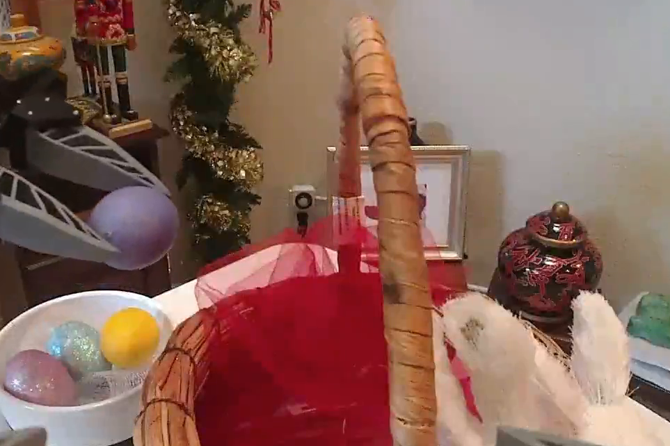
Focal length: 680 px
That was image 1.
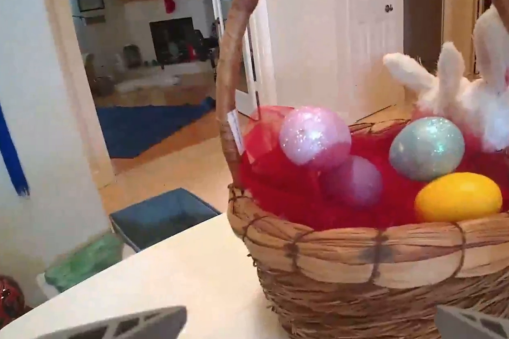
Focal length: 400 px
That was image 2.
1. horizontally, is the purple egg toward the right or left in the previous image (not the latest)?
left
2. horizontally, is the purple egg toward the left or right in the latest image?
right
